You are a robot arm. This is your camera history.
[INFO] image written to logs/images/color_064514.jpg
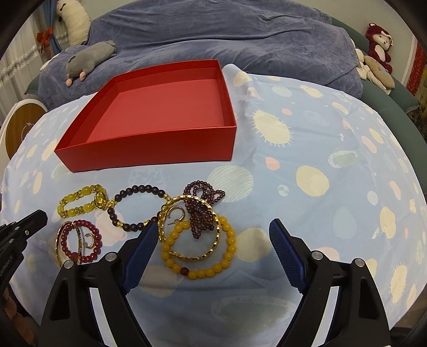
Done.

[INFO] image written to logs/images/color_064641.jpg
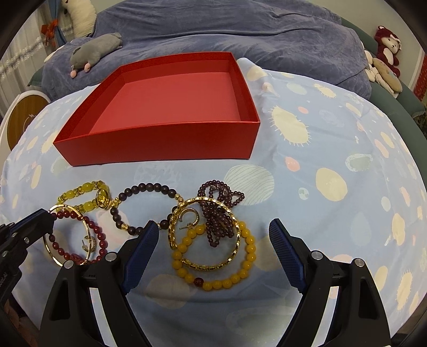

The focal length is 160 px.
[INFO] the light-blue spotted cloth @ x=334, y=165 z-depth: 16.9 centimeters
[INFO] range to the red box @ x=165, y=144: 14.7 centimeters
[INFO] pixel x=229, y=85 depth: 25.7 centimeters
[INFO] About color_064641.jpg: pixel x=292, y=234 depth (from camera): 12.8 centimeters
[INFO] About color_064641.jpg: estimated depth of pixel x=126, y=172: 16.2 centimeters
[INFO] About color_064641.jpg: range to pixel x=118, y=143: 14.1 centimeters
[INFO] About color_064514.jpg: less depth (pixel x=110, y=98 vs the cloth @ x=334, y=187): the cloth @ x=334, y=187
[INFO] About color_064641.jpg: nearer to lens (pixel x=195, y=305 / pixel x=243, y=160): pixel x=195, y=305
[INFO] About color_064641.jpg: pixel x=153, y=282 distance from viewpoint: 10.8 centimeters
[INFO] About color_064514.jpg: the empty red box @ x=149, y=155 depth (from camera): 17.0 centimeters
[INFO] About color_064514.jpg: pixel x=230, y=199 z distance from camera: 16.1 centimeters
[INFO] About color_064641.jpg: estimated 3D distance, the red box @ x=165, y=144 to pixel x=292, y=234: 14.1 centimeters
